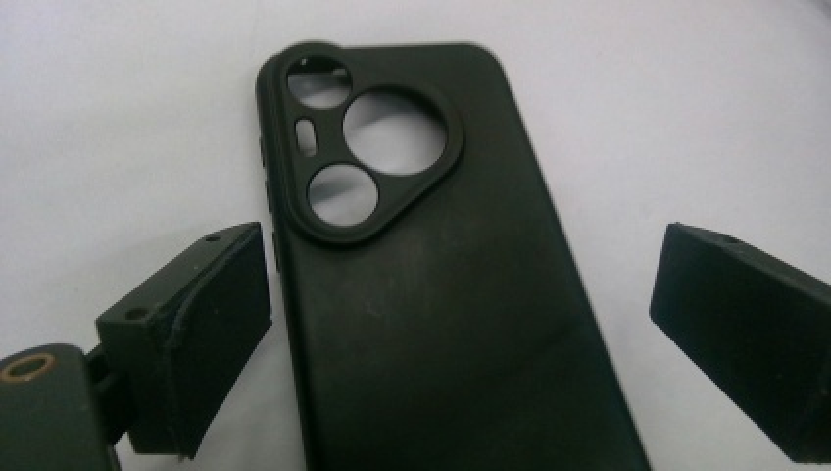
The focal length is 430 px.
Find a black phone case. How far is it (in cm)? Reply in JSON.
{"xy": [453, 375], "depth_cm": 10.0}
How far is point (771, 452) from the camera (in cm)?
11.6
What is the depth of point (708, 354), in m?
0.082
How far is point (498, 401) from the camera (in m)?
0.100
